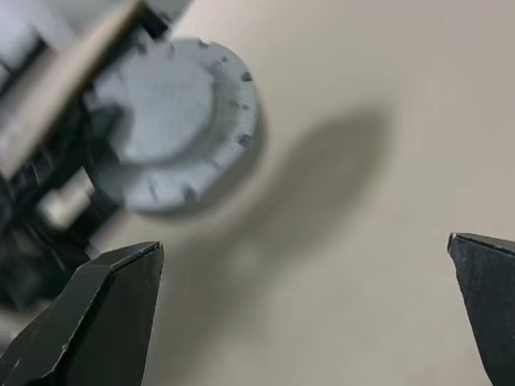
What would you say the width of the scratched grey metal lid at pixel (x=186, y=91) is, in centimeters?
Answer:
5.3 centimeters
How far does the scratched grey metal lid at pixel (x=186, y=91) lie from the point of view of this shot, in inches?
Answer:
6.6 inches
